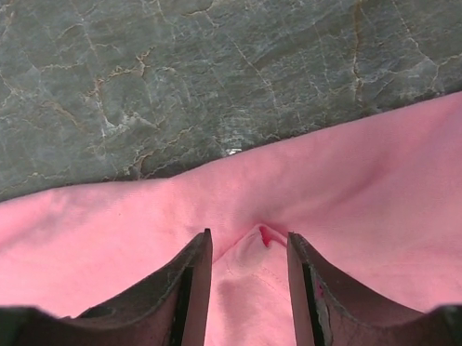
I need the approach-axis distance from the fingertips to the pink fabric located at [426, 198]. Roughly is fine. Answer in a sentence.
The forward distance from the fingertips along the gripper's pointing direction to the pink fabric is 8 mm.
Find the left/right offset of the pink fabric relative to the tips of the gripper. Roughly is fine. Answer in a sentence.
The side-to-side move that centers the gripper on the pink fabric is 69 mm to the right.
